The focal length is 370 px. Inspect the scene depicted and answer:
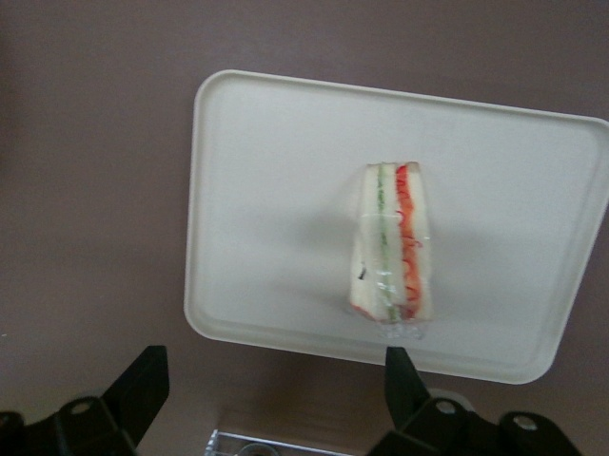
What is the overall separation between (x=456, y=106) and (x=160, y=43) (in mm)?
270

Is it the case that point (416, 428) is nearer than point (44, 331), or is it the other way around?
point (416, 428)

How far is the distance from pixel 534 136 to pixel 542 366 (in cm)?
23.4

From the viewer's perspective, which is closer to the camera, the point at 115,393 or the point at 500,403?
the point at 115,393

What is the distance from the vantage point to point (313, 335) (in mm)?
389

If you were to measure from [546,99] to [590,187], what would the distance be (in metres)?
0.091

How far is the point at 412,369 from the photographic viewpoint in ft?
0.416

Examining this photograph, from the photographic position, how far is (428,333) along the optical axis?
1.243 ft

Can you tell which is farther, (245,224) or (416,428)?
(245,224)

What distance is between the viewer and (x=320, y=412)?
1.358 feet

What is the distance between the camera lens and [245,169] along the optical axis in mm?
350

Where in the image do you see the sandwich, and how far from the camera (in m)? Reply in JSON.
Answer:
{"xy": [391, 243], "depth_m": 0.300}

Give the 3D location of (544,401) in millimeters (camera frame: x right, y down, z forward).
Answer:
(252, 179, 389)

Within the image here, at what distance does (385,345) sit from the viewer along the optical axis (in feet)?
1.265

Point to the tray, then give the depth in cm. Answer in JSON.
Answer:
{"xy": [265, 190], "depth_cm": 35.4}

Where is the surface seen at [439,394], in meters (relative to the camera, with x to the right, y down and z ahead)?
(0.139, 0.171, 0.387)

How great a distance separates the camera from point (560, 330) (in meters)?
0.367

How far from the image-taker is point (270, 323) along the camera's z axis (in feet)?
1.276

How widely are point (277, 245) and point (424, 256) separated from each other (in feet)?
0.461
